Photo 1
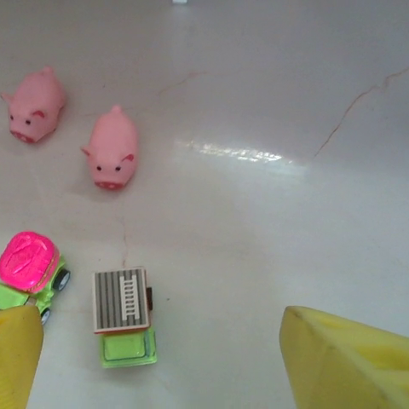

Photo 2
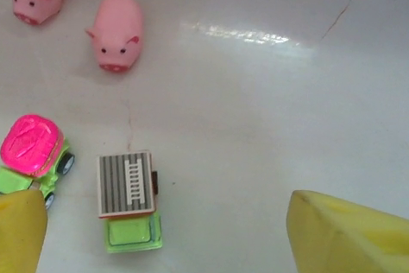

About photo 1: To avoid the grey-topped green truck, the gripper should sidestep right.
